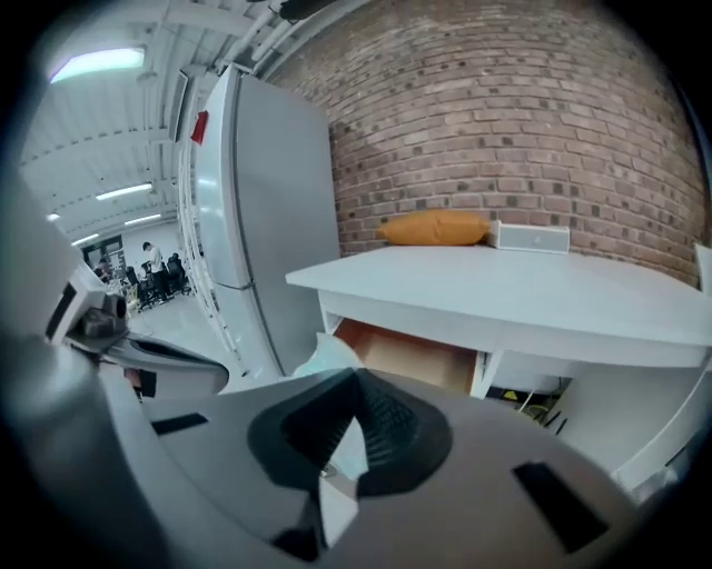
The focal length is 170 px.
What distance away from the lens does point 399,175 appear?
657 millimetres

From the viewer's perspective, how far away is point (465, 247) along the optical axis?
490mm

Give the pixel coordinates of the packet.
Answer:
[328, 355]

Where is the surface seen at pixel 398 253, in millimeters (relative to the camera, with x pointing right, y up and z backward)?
(110, 87, -449)

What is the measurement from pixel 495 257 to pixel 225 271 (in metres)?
0.813

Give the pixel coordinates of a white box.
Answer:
(532, 238)

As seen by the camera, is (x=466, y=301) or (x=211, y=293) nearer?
(x=466, y=301)

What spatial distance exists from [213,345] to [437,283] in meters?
2.107

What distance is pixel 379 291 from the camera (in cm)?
18.7

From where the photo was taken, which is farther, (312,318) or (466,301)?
(312,318)

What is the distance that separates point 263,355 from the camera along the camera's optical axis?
1.890ft

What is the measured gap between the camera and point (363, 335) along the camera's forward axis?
0.441 meters

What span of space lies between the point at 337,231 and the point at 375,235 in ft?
0.667

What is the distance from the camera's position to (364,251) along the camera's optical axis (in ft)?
2.915

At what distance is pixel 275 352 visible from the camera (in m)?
0.605

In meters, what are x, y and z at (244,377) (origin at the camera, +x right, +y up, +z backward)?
(-0.883, -0.709, -1.054)

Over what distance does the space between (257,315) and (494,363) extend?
2.119 ft

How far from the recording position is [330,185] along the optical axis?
2.552ft

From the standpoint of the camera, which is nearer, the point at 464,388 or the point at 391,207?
the point at 464,388
